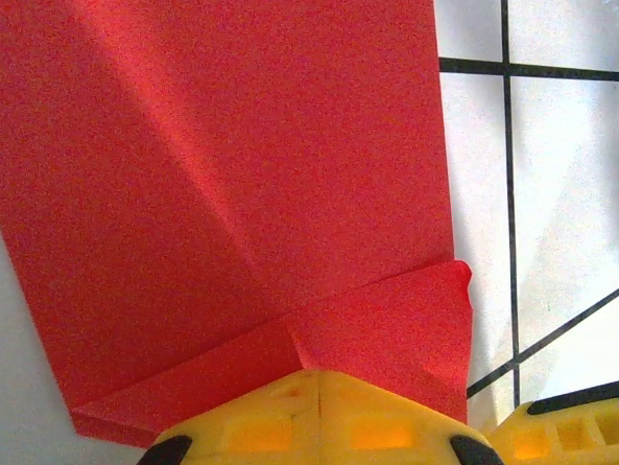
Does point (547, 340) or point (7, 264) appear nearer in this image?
point (7, 264)

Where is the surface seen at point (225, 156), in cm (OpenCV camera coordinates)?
(-1.6, -1.4, 7.8)

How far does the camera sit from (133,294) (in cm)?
6.9

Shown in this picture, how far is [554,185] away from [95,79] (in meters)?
0.155

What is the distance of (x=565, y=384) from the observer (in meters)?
0.172

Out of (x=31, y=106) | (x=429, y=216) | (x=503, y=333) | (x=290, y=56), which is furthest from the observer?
(x=503, y=333)

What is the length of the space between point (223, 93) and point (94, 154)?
26 mm

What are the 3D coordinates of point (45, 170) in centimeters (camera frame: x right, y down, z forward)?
(-4.0, -0.9, 6.1)

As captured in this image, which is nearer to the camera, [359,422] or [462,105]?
[359,422]

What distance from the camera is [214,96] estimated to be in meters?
0.077

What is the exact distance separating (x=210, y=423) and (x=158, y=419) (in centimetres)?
1.1

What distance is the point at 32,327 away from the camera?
0.063 m

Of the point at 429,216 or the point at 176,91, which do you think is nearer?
the point at 176,91

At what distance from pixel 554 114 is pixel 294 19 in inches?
4.49

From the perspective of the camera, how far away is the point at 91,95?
0.212 ft

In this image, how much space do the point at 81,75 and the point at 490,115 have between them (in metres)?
0.112

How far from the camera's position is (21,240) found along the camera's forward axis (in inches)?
2.38

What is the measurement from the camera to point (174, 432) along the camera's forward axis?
2.57 inches

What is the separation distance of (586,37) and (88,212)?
18.7cm

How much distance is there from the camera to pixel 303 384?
8.2 centimetres

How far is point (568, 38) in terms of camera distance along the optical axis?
154mm

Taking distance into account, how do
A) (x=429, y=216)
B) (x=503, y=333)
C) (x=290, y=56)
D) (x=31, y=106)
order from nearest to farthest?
(x=31, y=106) < (x=290, y=56) < (x=429, y=216) < (x=503, y=333)

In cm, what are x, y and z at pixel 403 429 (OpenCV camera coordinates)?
(1.6, 3.4, 6.9)
